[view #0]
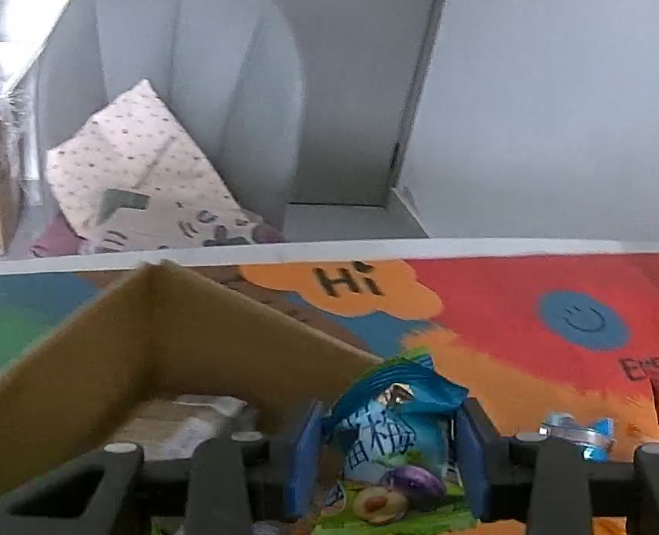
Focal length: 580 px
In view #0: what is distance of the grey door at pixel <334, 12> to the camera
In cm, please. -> Approx. 180.5 cm
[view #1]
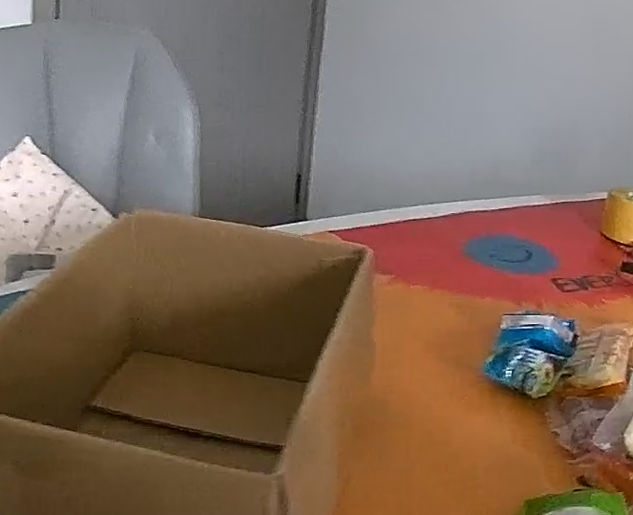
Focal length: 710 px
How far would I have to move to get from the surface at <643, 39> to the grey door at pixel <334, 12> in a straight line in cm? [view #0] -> Approx. 106.3 cm
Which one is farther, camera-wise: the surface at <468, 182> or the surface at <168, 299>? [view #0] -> The surface at <468, 182>
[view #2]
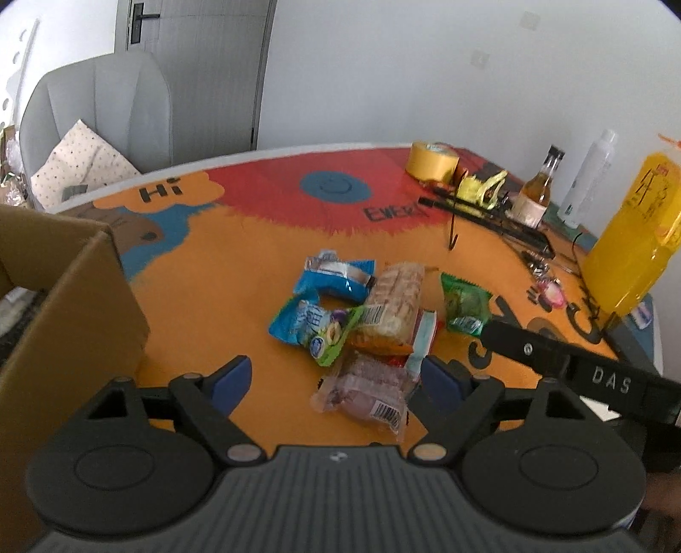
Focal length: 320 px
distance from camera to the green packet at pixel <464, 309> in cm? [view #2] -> Approx. 24.1 cm
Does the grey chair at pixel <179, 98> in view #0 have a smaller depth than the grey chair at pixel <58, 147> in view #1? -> Yep
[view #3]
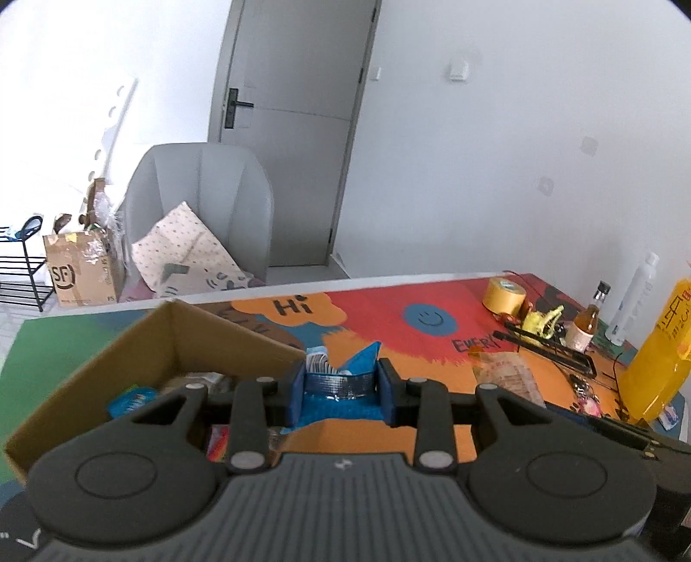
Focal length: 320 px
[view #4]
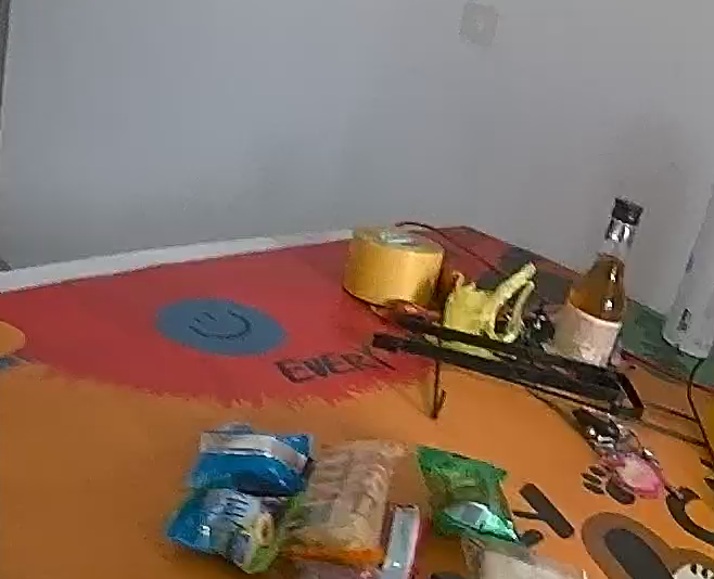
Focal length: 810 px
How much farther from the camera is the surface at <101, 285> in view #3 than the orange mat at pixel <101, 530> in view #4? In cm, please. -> 99.6 cm
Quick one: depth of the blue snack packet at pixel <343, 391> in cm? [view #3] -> Approx. 13.4 cm
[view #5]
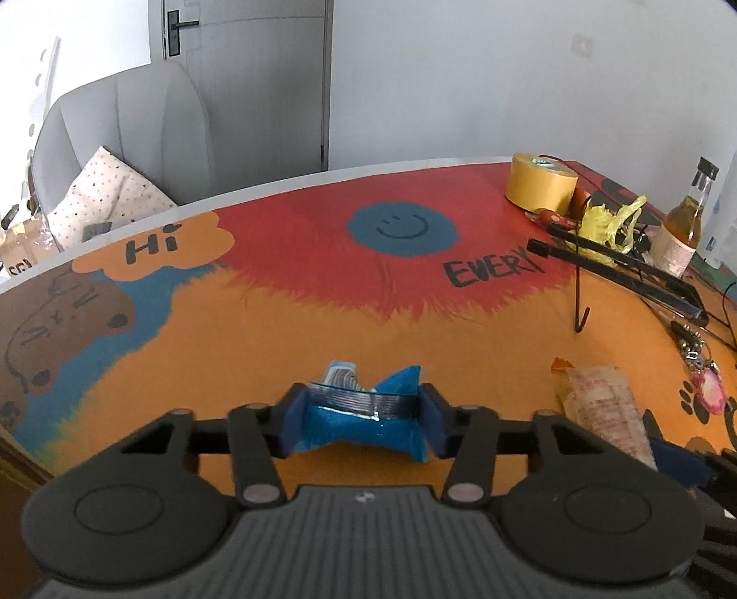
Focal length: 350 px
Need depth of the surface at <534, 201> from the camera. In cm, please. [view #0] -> Approx. 145.4 cm
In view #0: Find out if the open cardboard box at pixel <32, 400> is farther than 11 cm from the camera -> Yep
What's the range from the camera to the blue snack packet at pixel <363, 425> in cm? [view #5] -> Approx. 13.1 cm
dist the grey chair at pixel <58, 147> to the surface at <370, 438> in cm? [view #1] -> Approx. 91.0 cm
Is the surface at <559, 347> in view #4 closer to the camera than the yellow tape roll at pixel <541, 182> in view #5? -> Nope
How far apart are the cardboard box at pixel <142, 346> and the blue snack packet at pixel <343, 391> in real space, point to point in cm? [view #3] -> Approx. 19.9 cm
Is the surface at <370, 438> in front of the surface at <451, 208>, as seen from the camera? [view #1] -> Yep
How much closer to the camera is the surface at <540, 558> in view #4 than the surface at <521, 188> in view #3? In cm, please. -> 53.7 cm
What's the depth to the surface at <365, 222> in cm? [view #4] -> Approx. 124.0 cm
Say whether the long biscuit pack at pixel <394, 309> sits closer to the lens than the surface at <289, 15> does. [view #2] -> Yep
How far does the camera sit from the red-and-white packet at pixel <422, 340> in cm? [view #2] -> Approx. 22.0 cm
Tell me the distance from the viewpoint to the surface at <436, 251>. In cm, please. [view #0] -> Approx. 56.5 cm
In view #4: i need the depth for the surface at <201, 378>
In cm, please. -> Approx. 49.8 cm
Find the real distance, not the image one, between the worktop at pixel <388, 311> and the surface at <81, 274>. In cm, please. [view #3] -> Approx. 160.4 cm
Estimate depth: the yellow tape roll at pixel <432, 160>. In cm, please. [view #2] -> Approx. 45.2 cm
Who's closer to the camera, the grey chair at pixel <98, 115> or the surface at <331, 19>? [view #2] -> The grey chair at pixel <98, 115>
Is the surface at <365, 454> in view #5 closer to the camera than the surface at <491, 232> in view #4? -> Yep
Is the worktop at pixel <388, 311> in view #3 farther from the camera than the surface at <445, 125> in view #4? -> Nope
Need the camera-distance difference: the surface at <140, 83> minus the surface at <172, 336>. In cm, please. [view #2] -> Approx. 42.2 cm
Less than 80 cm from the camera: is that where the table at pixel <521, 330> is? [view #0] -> Yep
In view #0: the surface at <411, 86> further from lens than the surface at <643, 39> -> Yep
